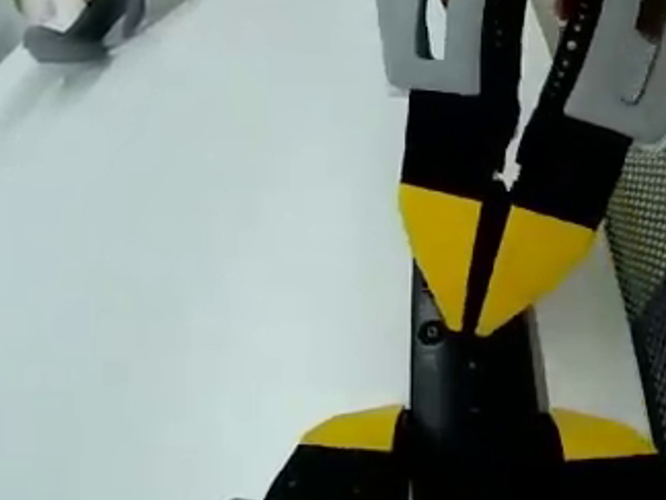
(1) Depth of the white table at 132,284 from the viewer?
(A) 13 cm (B) 20 cm
Solution: B
(2) How far is the black remote control at 473,385 from me, looking through this camera?
(A) 11 cm (B) 7 cm (C) 5 cm
Solution: A
(3) For this image, is the small round button at 430,330 less than 20 cm away from the camera?
(A) No (B) Yes
Solution: B
(4) Estimate how far the spot at pixel 605,437 lies from the black remote control at 473,385 in the physical scene.
(A) 7 cm (B) 4 cm (C) 1 cm (D) 2 cm
Solution: B
(5) Which sits in front relative to the camera, the spot at pixel 562,99 or the spot at pixel 463,270?
(A) the spot at pixel 562,99 (B) the spot at pixel 463,270
Solution: A
